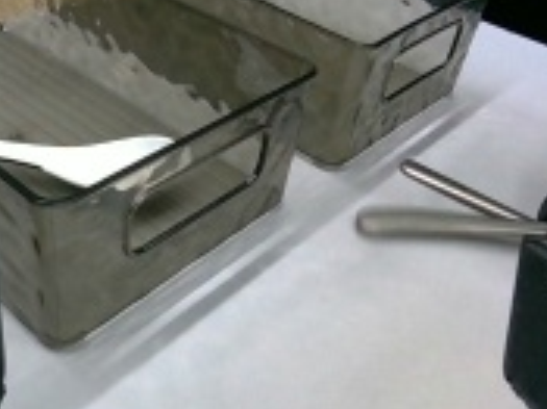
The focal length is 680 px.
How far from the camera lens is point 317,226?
0.346 meters

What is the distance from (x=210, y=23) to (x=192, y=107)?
52mm

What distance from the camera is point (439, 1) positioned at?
466 mm

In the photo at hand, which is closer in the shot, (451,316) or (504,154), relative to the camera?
(451,316)

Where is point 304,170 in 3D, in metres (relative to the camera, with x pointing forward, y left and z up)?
(0.383, -0.016, 0.019)

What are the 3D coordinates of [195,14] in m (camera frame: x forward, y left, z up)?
(0.343, 0.040, 0.096)

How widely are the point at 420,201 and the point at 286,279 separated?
0.342 feet

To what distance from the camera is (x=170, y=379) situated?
259mm

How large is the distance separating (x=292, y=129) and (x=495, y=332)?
128 mm

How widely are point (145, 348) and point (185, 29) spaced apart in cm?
17.0

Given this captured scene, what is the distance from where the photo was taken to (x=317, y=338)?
0.288 meters

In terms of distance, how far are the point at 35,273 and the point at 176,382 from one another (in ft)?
0.227

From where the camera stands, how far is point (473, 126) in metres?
0.447

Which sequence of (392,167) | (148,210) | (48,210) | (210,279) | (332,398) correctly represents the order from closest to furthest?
(48,210), (332,398), (210,279), (148,210), (392,167)

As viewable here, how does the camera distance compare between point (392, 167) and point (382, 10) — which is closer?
point (392, 167)

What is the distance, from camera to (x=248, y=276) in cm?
31.0

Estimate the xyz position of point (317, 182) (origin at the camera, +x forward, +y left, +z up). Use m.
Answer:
(0.376, -0.023, 0.012)

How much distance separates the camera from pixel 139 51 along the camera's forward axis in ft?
1.248

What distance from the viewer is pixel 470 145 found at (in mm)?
429

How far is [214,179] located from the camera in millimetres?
355

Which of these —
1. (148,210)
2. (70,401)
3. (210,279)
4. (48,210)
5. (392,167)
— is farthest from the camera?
(392,167)

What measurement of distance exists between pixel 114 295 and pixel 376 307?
118 millimetres

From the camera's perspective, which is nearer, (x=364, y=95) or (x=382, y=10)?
(x=364, y=95)
